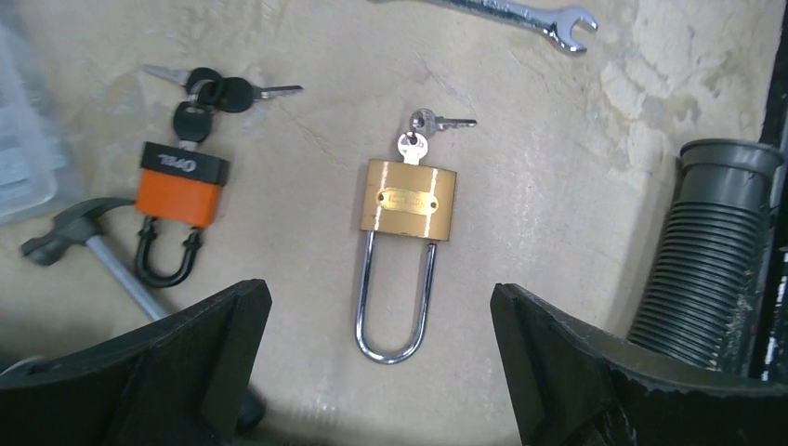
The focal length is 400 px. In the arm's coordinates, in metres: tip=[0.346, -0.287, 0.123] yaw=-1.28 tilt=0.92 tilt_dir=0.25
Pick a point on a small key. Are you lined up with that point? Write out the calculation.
Small key: pixel (192, 120)
Going straight down, the gripper lands at: (377, 276)
Gap right in the image ~ -0.111 m
Gap up in the image ~ 0.093 m
Image right, in the arm's axes = (cos(yaw), sin(yaw)) = (cos(-1.28), sin(-1.28)) = (0.287, -0.958)
Image up, in the arm's axes = (-sin(yaw), cos(yaw)) = (0.958, 0.287)
Move = gap right * image right + gap up * image up = -0.111 * (0.287, -0.958) + 0.093 * (0.958, 0.287) = (0.057, 0.133) m
Goal = tip + move = (0.346, -0.287) + (0.057, 0.133) = (0.403, -0.154) m
Length of the move = sqrt(0.057**2 + 0.133**2) = 0.145 m
Lined up (within 0.02 m)? 0.145 >= 0.02, so no
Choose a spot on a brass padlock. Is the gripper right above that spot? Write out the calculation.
Brass padlock: pixel (409, 192)
Going straight down, the gripper lands at: (377, 276)
Gap right in the image ~ 0.019 m
Gap up in the image ~ 0.053 m
Image right, in the arm's axes = (cos(yaw), sin(yaw)) = (cos(-1.28), sin(-1.28)) = (0.287, -0.958)
Image up, in the arm's axes = (-sin(yaw), cos(yaw)) = (0.958, 0.287)
Move = gap right * image right + gap up * image up = 0.019 * (0.287, -0.958) + 0.053 * (0.958, 0.287) = (0.056, -0.003) m
Goal = tip + move = (0.346, -0.287) + (0.056, -0.003) = (0.402, -0.290) m
Length of the move = sqrt(0.056**2 + (-0.003)**2) = 0.056 m
Lined up (within 0.02 m)? 0.056 >= 0.02, so no
